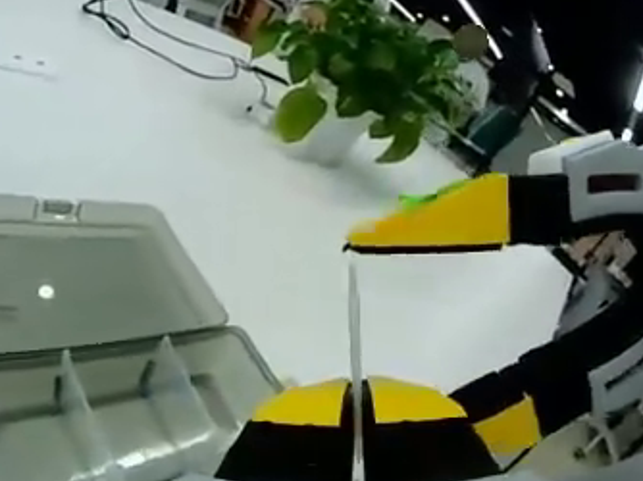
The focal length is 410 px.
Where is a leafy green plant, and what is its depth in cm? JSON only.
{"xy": [364, 62], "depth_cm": 58.8}
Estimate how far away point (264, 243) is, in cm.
39.8
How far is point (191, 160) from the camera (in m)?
0.433
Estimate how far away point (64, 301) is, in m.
0.172
